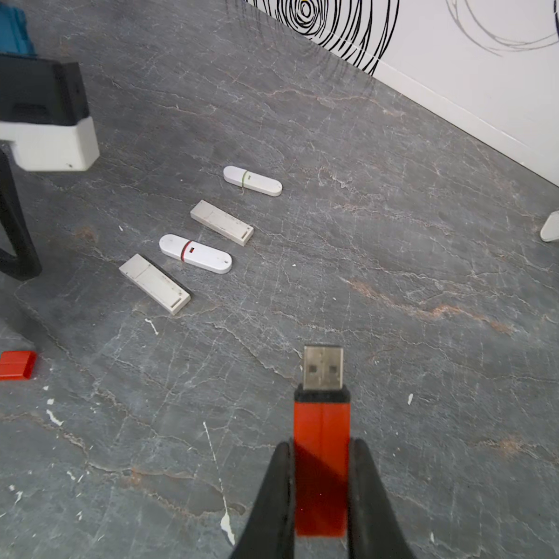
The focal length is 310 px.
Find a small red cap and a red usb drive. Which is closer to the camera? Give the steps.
Small red cap: at (17, 362), depth ~ 20.2 cm
Red usb drive: at (321, 394), depth ~ 9.2 cm
Compare the depths: 9.2 < 20.2
Closer: red usb drive
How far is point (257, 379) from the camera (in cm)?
23.3
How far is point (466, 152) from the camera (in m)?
0.44
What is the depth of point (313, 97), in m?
0.42
